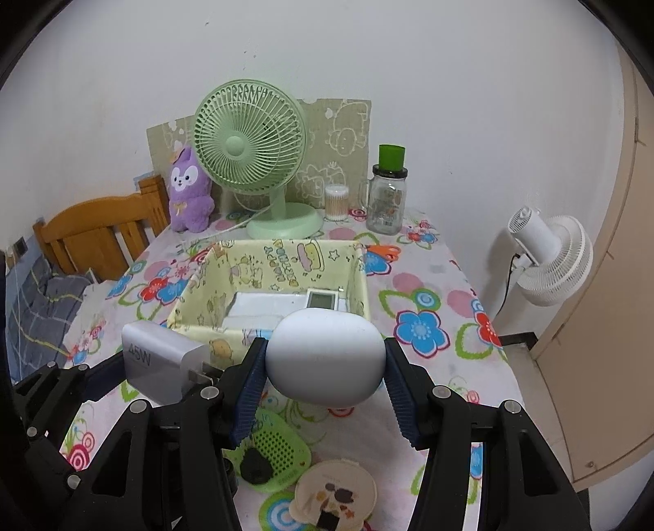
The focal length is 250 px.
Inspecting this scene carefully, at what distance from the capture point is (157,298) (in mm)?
377

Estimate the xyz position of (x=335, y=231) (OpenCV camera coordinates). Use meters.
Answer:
(0.023, -0.104, 0.533)

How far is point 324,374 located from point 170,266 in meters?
0.48

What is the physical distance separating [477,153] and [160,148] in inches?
33.81

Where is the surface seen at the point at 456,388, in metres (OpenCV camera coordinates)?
(0.156, 0.129, 0.251)

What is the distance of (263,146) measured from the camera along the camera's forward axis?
0.34 metres

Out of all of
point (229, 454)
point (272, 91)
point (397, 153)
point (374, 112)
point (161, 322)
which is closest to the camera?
point (229, 454)

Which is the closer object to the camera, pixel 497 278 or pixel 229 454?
pixel 229 454

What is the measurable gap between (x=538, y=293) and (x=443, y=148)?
1.495ft

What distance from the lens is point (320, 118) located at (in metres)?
0.50

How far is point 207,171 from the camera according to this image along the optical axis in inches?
16.17

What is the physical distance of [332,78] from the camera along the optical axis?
432 millimetres

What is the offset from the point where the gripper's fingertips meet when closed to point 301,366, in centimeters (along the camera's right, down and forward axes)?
(-1.2, 0.1, -2.5)

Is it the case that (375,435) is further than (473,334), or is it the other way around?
(473,334)

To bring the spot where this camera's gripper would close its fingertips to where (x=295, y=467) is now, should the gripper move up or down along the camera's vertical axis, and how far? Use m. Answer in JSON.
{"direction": "down", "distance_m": 0.139}

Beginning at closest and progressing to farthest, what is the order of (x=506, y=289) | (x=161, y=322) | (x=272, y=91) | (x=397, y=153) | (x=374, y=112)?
(x=272, y=91)
(x=161, y=322)
(x=397, y=153)
(x=374, y=112)
(x=506, y=289)

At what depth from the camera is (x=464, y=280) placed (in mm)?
405

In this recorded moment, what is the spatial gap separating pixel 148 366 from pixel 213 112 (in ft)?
1.27

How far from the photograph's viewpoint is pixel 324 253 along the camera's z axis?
0.32 m

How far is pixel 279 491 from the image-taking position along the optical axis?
169 mm

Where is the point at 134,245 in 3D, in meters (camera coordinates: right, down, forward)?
(-0.645, -0.116, 0.668)

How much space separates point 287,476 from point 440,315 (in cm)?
29.3

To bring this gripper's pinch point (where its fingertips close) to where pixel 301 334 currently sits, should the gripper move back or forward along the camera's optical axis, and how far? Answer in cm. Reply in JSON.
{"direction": "back", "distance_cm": 2.0}

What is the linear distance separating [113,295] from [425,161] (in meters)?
0.78

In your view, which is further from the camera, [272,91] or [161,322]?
[161,322]

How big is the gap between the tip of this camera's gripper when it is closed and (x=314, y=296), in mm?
211

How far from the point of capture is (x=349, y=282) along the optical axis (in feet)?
1.07
